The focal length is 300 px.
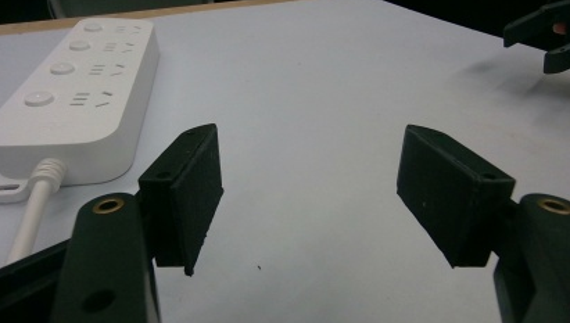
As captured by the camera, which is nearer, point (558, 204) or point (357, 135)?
point (558, 204)

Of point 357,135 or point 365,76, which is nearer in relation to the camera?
point 357,135

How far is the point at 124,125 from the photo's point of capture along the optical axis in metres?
0.18

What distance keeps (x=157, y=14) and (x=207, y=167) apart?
0.47 metres

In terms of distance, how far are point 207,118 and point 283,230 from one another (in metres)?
0.12

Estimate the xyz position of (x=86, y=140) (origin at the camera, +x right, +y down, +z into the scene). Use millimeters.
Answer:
(-107, -11, 163)

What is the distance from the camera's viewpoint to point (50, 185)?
0.15m

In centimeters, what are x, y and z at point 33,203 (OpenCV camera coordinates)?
(-11.9, 2.0, 14.3)

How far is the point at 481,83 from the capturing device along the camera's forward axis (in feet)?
1.16

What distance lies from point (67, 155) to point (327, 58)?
29.0cm

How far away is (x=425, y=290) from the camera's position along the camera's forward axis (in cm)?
15.2

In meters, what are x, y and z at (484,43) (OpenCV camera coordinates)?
(0.322, -0.190, 0.477)

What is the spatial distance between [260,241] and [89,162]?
0.10m

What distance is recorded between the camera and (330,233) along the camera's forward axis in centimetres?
17.3

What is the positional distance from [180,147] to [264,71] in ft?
0.81

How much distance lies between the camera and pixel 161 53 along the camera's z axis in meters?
0.33

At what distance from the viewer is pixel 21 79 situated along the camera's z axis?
25.7cm

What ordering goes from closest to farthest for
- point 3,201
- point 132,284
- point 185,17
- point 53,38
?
point 132,284, point 3,201, point 53,38, point 185,17

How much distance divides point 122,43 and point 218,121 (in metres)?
0.11

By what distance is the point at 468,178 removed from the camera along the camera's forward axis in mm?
74

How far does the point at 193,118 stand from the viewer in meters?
0.24

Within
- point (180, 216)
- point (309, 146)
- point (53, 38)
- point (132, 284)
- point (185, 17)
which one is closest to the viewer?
point (132, 284)

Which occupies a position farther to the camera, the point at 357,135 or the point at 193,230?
the point at 357,135
